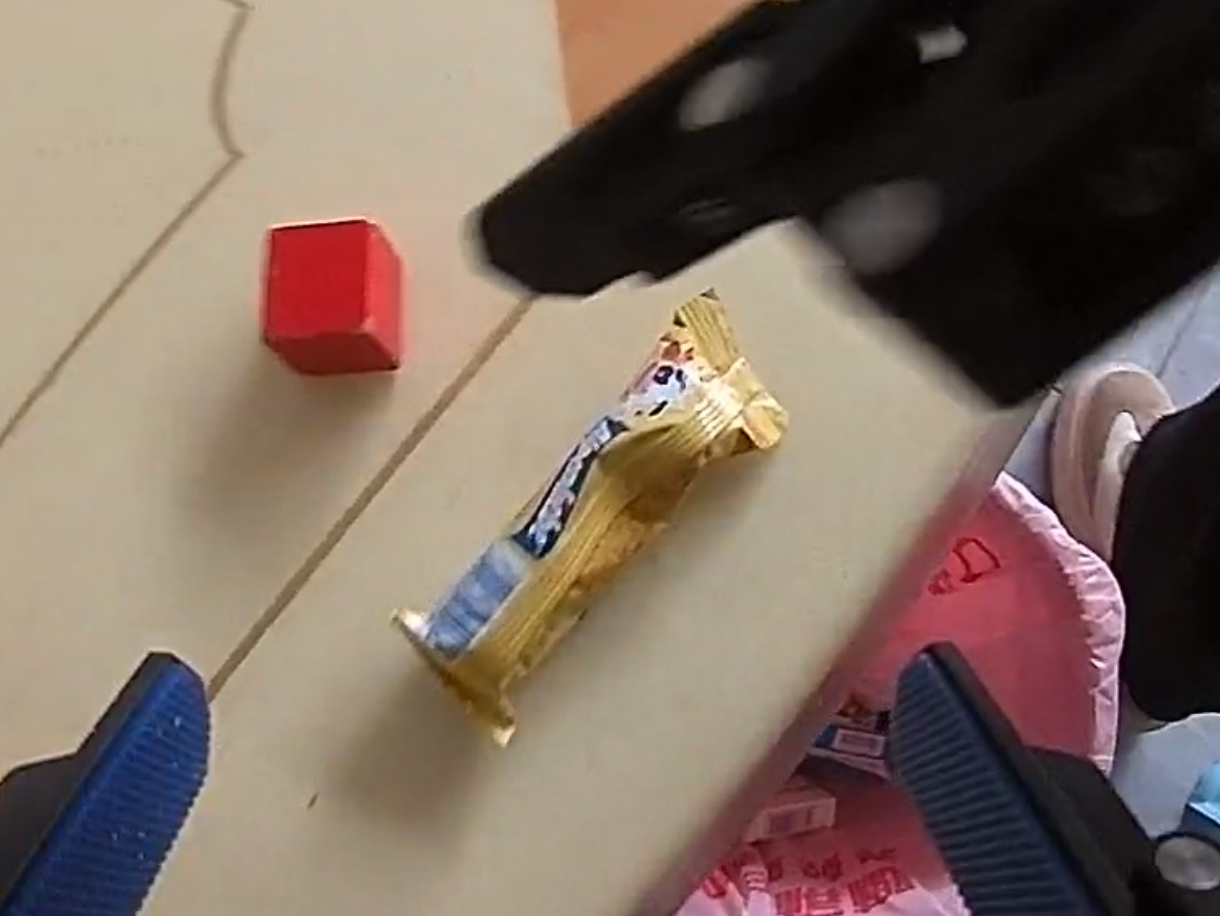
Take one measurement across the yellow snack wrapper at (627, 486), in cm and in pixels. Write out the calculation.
Physical size ≈ 10.6 cm
Endpoints: (447, 683), (744, 359)
Size in pixels = √((744 − 447)² + (683 − 359)²) = 440 px
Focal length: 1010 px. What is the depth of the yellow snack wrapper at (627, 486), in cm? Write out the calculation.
Distance = focal length × physical size ÷ size in pixels = 1010 × 10.6 ÷ 440 = 24.3 cm
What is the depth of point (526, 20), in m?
0.292
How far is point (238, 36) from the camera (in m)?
0.299
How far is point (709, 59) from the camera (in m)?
0.089
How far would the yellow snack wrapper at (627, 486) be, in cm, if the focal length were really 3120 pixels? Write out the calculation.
Distance = focal length × physical size ÷ size in pixels = 3120 × 10.6 ÷ 440 = 75.2 cm
